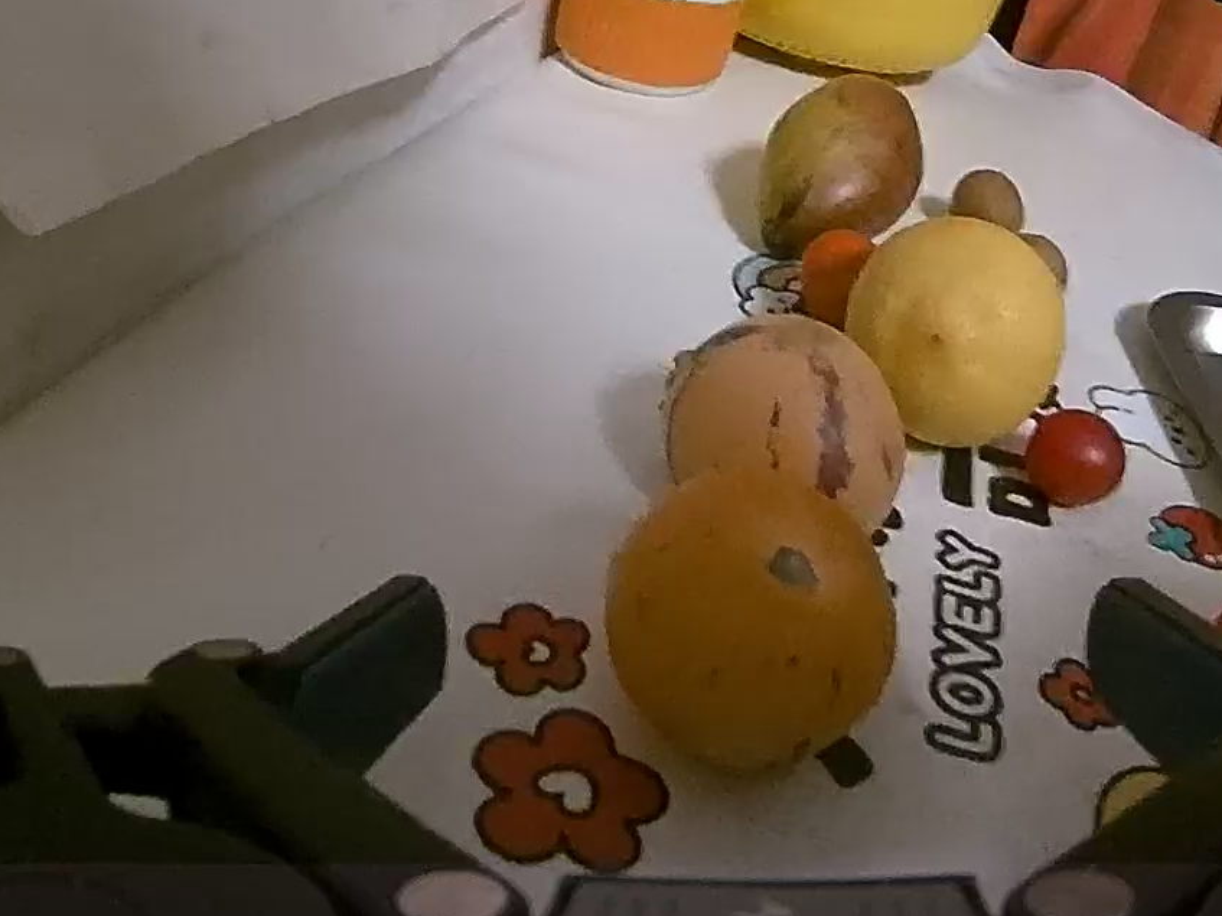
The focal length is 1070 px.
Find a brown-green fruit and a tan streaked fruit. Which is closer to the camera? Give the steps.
Brown-green fruit: at (844, 163), depth: about 33.1 cm
Tan streaked fruit: at (789, 420), depth: about 19.9 cm
Depths: 19.9 < 33.1
Closer: tan streaked fruit
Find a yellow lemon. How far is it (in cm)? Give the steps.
Location: (955, 329)
Edge pixels: (907, 228), (1022, 423)
Apparent size = sqrt((1022 - 907)^2 + (423 - 228)^2) = 226 px
Real size: about 5.4 cm
Depth = focal length * real size / apparent size = 1070 * 5.4 / 226 = 25.6 cm
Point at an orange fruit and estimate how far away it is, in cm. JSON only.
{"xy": [750, 618], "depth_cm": 15.2}
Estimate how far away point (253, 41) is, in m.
0.22
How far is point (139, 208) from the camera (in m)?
0.21
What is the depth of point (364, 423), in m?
0.22
